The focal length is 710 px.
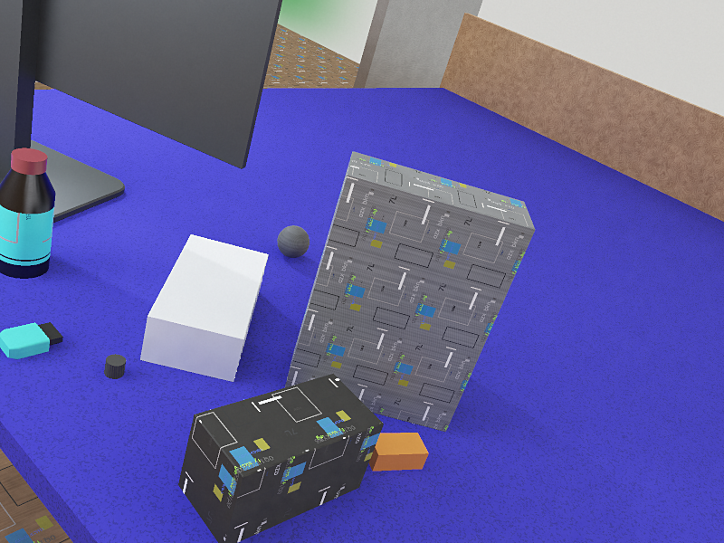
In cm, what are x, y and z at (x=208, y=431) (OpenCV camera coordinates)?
(-10.4, 10.9, 48.5)

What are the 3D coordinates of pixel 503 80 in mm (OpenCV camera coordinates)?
(373, -502, 1881)

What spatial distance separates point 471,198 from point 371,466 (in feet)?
0.785

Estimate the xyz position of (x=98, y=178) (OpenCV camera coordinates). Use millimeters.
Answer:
(-332, -117, 898)

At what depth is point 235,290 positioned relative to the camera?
687 mm

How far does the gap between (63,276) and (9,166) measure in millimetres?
195

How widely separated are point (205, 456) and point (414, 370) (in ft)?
0.717

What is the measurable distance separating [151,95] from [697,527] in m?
0.682

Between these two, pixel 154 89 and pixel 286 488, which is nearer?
pixel 286 488

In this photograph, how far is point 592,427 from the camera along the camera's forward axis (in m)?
0.747

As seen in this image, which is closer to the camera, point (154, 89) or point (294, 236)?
point (154, 89)

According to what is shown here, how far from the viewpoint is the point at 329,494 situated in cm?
55.0

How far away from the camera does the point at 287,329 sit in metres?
0.744

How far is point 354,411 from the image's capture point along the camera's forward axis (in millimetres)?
547

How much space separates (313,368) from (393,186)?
18.8 centimetres

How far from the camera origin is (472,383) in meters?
0.756

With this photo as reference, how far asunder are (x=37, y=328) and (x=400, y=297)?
0.313 meters

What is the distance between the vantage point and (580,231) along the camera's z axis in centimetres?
127.6

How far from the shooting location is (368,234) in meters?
0.581

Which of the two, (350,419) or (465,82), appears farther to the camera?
(465,82)

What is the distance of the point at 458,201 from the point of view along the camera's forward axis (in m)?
0.576

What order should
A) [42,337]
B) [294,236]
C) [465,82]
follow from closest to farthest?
[42,337] → [294,236] → [465,82]

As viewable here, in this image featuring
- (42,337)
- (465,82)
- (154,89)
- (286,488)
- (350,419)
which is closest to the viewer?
(286,488)
